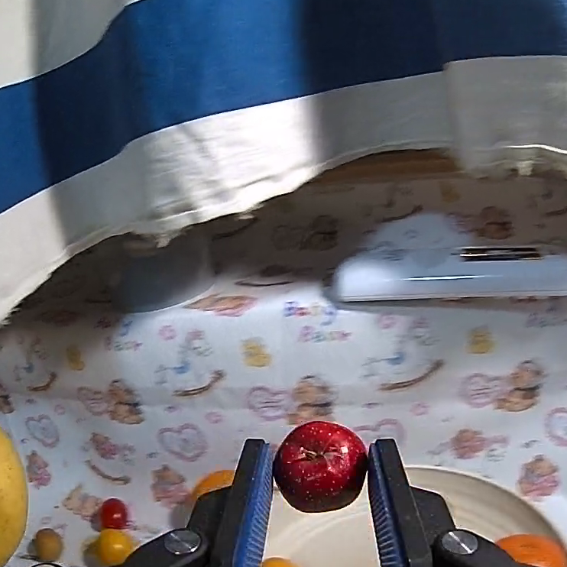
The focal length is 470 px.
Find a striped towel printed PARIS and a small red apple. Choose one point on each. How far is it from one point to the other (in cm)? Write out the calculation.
Striped towel printed PARIS: pixel (166, 45), depth: about 16.7 cm
Small red apple: pixel (321, 464), depth: about 11.8 cm
Offset across the image: about 17.1 cm
Depth offset = 16.7 - 11.8 = 4.9 cm
Total distance = sqrt(offset across the image^2 + depth offset^2) = sqrt(17.1^2 + 4.9^2) = 17.8 cm
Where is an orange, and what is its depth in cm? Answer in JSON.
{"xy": [532, 552], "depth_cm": 19.7}
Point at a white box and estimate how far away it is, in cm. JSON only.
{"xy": [461, 274], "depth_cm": 23.9}
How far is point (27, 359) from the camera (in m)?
0.30
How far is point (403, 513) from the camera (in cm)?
8.8
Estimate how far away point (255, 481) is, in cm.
10.0
